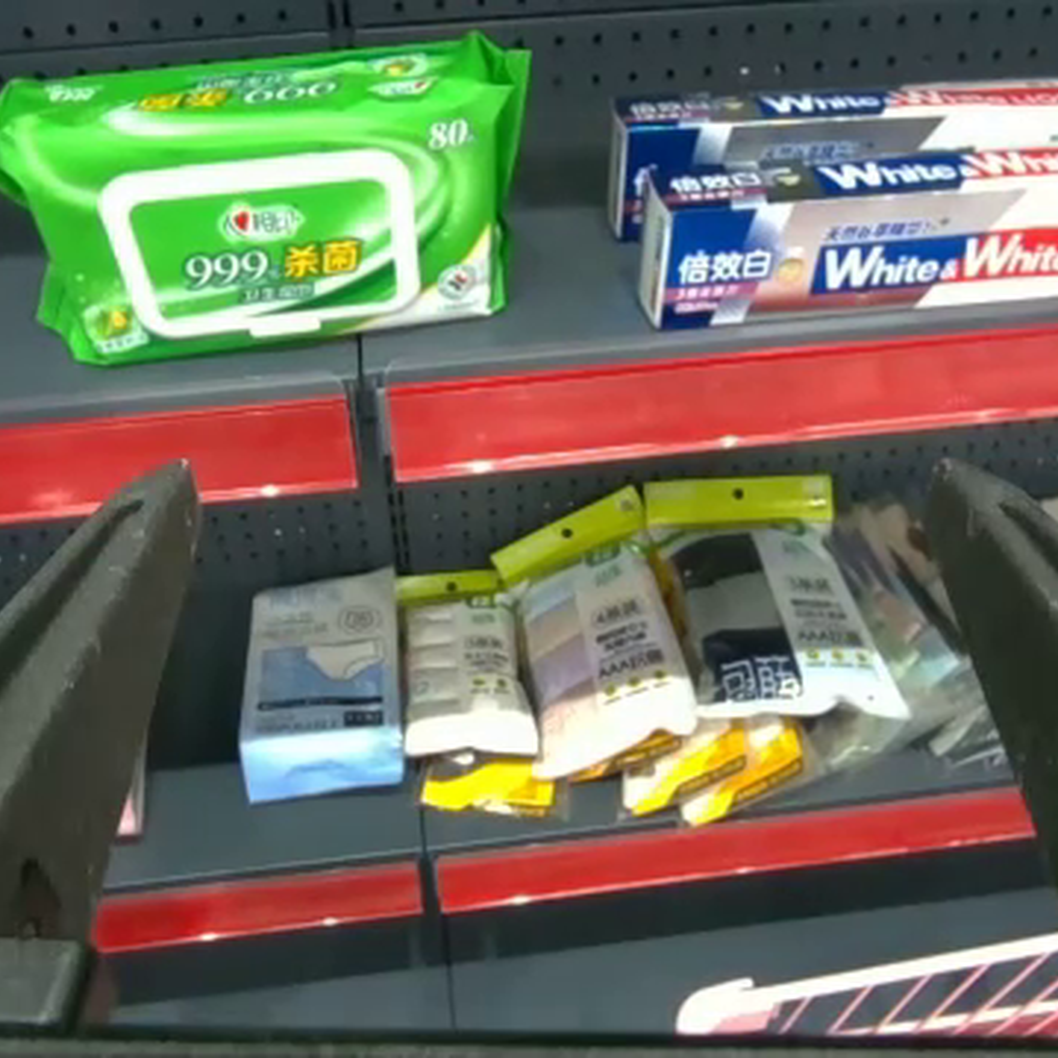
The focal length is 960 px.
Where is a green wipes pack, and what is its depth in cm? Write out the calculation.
Location: (265, 192)
Edge pixels: (35, 225), (509, 177)
Apparent size = √((509 − 35)² + (225 − 177)²) = 476 px
Actual size ≈ 18.8 cm
Distance = focal length × actual size / apparent size = 960 × 18.8 / 476 = 37.9 cm
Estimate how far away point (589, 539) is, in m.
0.865
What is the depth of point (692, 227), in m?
0.409
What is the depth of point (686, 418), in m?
0.440
